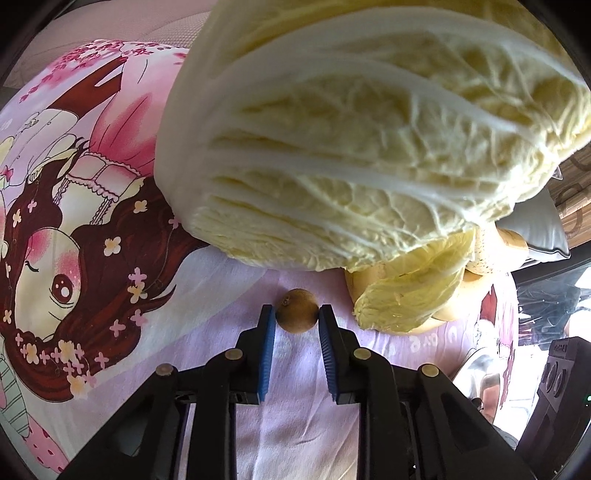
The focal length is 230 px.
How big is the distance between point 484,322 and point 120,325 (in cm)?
41.8

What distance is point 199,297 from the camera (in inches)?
4.86

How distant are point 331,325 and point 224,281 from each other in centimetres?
6.9

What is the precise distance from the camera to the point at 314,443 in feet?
0.40

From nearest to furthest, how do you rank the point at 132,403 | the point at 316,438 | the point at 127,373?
the point at 132,403, the point at 127,373, the point at 316,438

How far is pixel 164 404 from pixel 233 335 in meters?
0.08

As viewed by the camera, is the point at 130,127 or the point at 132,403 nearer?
the point at 132,403

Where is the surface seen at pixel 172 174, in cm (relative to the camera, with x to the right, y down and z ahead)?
(-4.0, -2.6, 6.3)

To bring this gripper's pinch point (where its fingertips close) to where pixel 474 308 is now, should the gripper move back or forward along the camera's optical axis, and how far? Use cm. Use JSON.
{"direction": "forward", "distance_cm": 10.5}

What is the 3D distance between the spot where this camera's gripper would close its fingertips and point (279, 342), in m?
0.02

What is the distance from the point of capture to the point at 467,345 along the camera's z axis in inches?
8.20

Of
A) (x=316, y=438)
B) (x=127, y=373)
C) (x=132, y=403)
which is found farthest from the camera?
(x=316, y=438)

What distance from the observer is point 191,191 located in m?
0.06

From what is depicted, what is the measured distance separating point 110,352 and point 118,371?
0.040ft

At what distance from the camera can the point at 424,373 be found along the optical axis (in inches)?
2.45

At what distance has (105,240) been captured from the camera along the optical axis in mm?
106

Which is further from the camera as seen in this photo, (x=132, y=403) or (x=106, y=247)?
(x=106, y=247)

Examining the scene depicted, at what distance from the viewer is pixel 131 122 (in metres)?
0.13

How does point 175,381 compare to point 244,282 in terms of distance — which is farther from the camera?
point 244,282

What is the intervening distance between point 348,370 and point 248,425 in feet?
0.29

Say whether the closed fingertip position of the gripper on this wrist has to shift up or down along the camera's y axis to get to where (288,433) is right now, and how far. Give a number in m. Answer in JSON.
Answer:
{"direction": "down", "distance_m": 0.086}

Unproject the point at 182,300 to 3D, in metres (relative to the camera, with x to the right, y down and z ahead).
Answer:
(-0.066, 0.027, 0.119)

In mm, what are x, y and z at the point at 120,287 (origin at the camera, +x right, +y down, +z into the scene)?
(-104, 20, 105)

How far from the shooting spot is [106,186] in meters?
0.11

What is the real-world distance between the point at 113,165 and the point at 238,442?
0.686 ft

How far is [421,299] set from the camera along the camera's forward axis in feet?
0.23

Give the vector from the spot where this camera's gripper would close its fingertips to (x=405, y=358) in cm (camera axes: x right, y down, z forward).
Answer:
(9.9, 5.9, 3.9)
